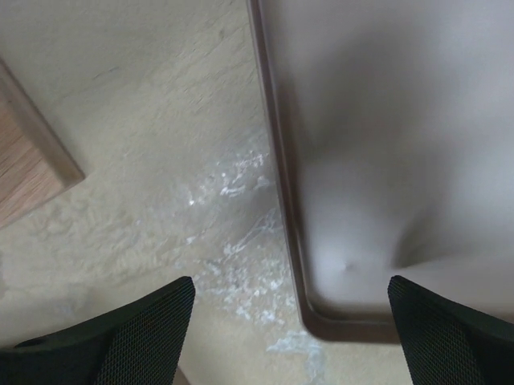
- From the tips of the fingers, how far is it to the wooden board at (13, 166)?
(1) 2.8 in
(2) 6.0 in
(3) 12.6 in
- (2)
